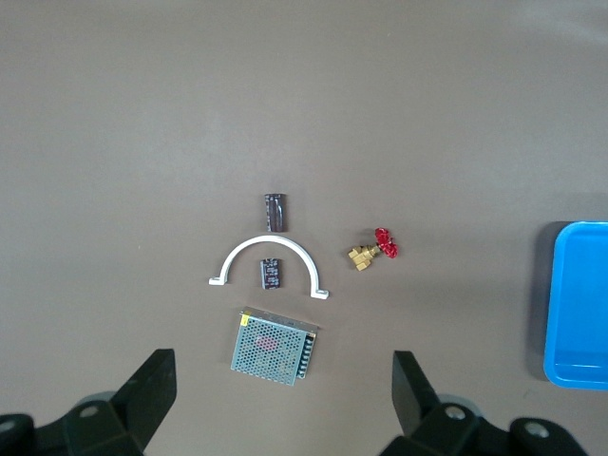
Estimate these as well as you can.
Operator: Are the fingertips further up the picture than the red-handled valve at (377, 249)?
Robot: No.
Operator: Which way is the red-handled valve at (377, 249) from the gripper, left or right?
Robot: Right, I think.
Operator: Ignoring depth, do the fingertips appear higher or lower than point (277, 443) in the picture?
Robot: In the picture, the fingertips appear higher than point (277, 443).
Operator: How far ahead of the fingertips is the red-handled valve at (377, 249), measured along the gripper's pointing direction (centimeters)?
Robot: Looks like 42.0 centimetres.
